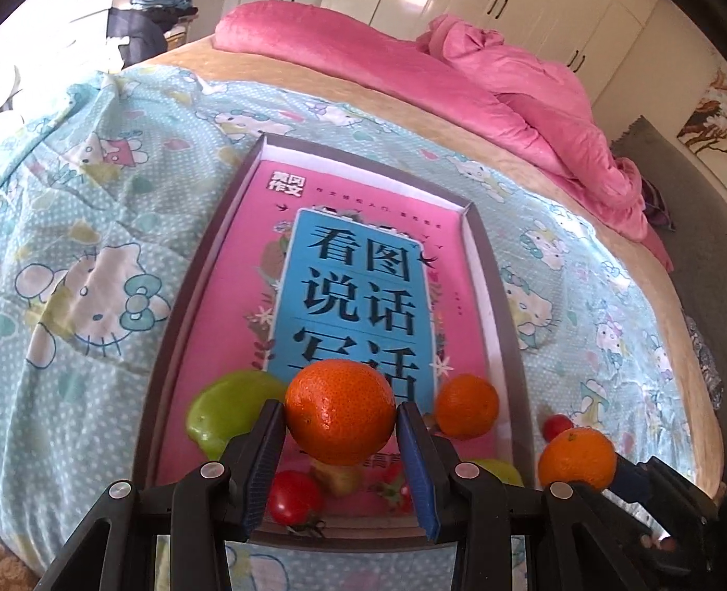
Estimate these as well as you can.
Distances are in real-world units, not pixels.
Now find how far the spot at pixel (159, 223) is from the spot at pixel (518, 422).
297 millimeters

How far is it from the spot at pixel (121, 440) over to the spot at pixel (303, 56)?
724 millimeters

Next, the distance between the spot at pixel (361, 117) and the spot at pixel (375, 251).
282 millimeters

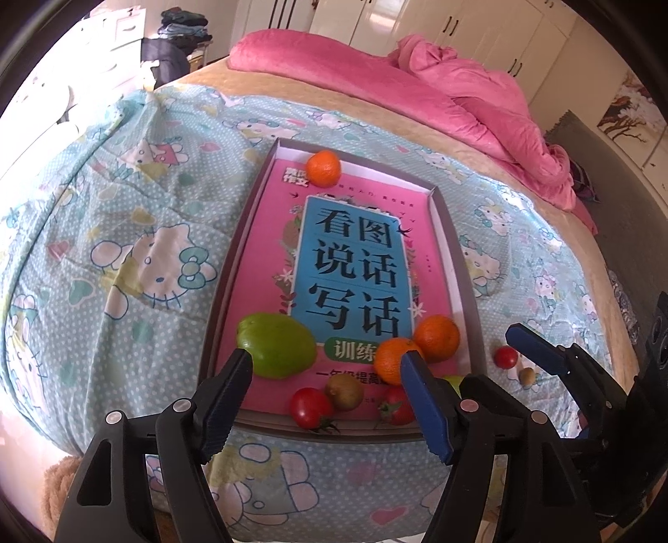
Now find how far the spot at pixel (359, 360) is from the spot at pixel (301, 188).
195 millimeters

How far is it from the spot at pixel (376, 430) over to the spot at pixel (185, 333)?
159 millimeters

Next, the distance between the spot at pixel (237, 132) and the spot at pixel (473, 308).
349 millimeters

